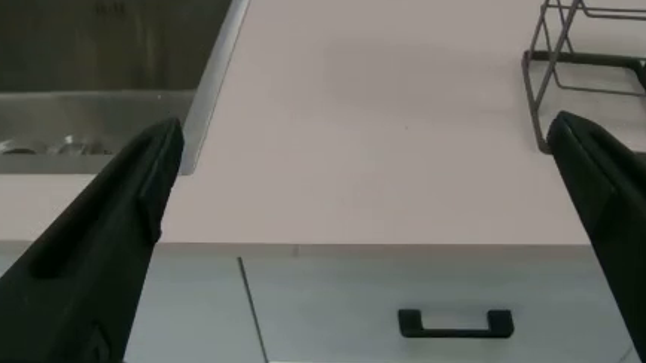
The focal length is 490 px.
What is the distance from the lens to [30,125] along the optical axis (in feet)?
2.336

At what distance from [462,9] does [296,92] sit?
0.250 metres

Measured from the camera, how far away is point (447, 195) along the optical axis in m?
0.366

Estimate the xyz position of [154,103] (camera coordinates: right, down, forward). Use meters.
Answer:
(-0.258, -0.119, 0.735)

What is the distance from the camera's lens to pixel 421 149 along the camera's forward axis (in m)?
0.404

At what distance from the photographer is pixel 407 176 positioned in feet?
1.253

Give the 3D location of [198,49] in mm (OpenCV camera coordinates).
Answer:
(-183, -192, 702)

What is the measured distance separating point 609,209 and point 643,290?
1.8 cm

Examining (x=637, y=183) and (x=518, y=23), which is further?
(x=518, y=23)

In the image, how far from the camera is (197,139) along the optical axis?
1.407 feet

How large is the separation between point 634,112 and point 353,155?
0.257 m

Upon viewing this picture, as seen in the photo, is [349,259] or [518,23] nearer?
[349,259]

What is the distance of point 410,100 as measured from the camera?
452mm

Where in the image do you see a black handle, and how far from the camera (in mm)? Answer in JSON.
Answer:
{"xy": [456, 332], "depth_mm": 442}

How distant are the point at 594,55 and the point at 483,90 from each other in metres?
0.126

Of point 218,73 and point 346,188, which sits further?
point 218,73

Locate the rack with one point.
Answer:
(642,37)

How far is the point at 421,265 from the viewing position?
362 millimetres

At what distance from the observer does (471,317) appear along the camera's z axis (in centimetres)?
43.0
